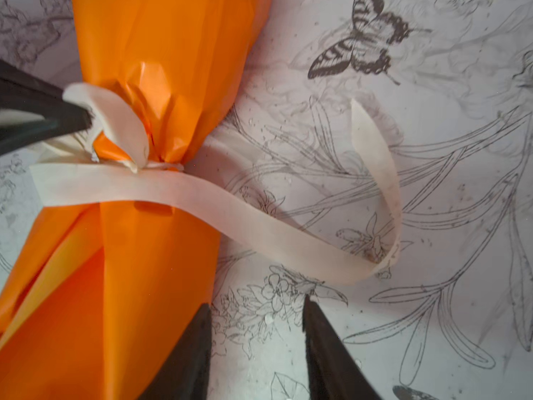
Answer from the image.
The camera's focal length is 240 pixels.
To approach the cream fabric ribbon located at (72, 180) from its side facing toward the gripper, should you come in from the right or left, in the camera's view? right
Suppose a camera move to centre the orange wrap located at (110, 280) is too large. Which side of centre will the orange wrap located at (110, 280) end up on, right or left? right
